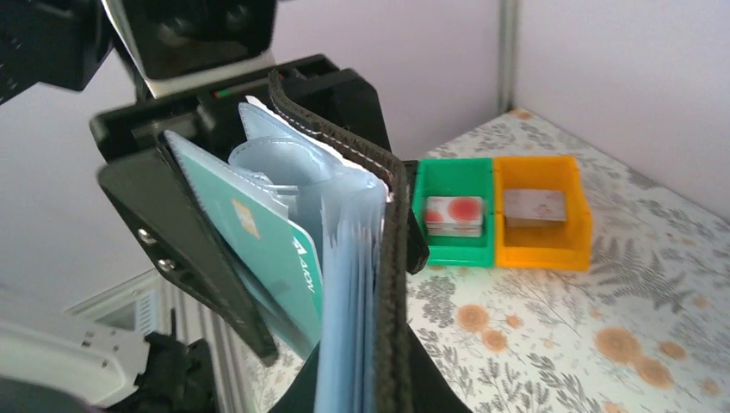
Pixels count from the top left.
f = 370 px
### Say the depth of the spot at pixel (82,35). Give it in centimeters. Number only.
16.6

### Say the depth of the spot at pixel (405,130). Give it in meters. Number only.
0.769

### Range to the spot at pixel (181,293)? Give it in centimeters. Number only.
65.5

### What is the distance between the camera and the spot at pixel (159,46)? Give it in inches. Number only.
4.8

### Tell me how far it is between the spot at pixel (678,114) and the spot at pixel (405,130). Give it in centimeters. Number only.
44.2

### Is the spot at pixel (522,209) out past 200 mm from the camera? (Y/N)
Y

